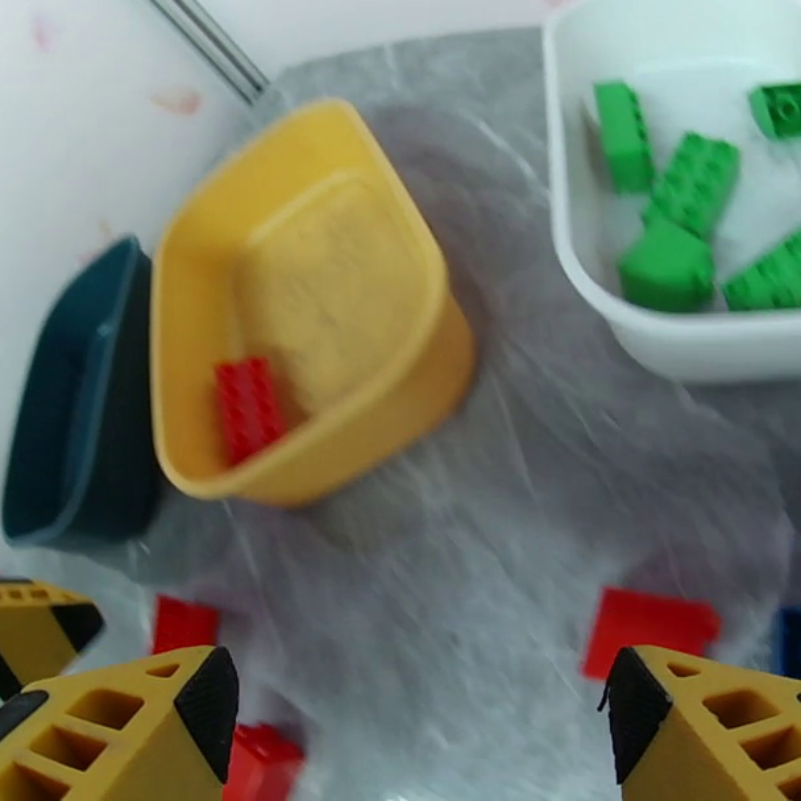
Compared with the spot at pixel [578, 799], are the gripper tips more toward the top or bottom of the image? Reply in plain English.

The gripper tips are nearer the top of the image than the spot at pixel [578, 799].

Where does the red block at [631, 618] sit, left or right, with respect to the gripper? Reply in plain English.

Right, judging by the image.

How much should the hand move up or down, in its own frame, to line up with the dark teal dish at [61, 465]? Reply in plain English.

You'd move 14.4 cm down.

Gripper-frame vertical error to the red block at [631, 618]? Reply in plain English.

The gripper should go 5.0 cm down.

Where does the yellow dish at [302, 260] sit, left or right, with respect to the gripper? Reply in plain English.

Left, judging by the image.

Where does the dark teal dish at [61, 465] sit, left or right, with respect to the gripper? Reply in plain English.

Left, judging by the image.

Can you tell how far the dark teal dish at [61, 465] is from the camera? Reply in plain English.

Around 39.8 cm.

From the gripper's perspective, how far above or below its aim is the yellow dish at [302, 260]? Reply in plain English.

Shift 0.7 cm up to line up.

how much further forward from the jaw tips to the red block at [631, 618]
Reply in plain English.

Looks like 5.3 cm.

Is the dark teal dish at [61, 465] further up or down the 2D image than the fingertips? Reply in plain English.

The dark teal dish at [61, 465] is further up in the 2D image.

